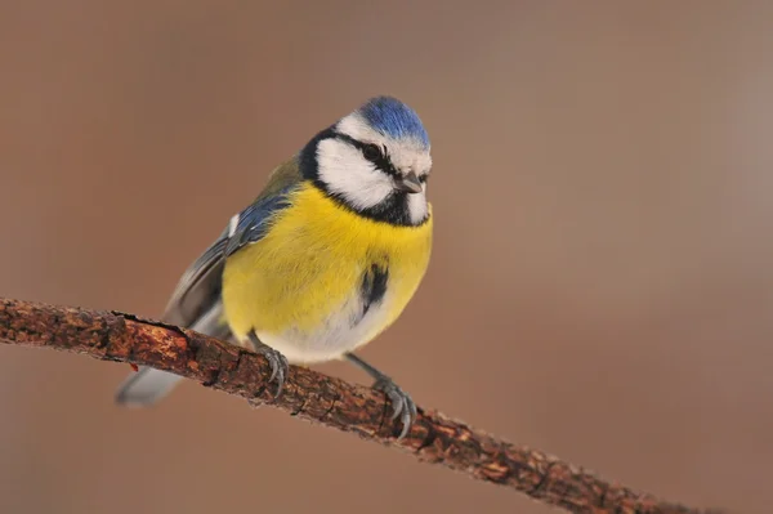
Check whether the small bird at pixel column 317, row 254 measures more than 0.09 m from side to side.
no
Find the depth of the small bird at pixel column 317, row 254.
0.314 m
